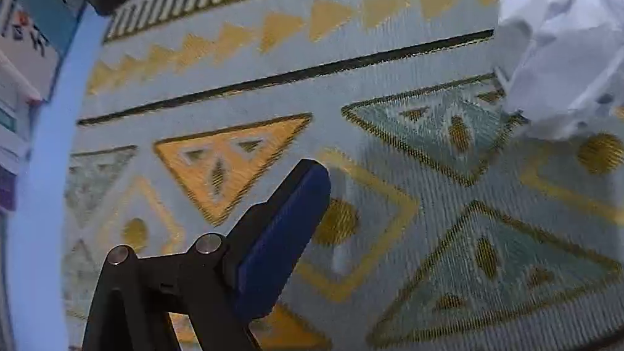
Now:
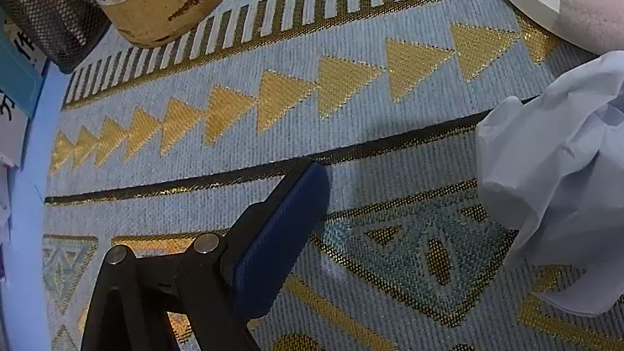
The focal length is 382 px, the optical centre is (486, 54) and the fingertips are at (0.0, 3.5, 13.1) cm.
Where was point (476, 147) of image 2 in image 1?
[491, 51]
